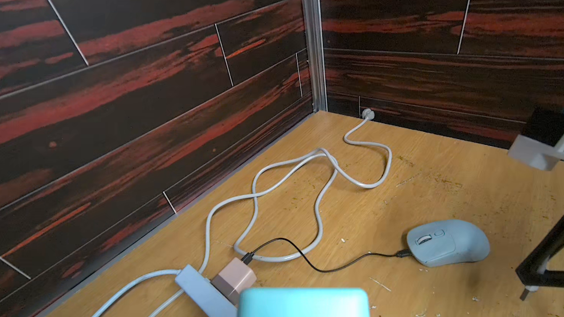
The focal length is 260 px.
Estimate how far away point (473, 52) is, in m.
0.493
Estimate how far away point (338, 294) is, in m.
0.074
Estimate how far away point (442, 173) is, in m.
0.483
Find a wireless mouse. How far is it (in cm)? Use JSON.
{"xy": [442, 242], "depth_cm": 34.2}
